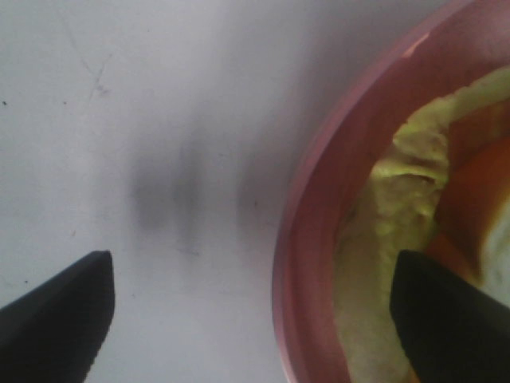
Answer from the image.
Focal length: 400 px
### Is the arm lined up on the pink plate at pixel column 319, row 207, give or take 0.01 m?
No

### Give me the fingertip distance to the sandwich at pixel column 398, row 199.
My estimate: 0.057 m.

### The pink plate at pixel column 319, row 207 — how far ahead of the fingertips along the approach axis?
0.030 m or so.

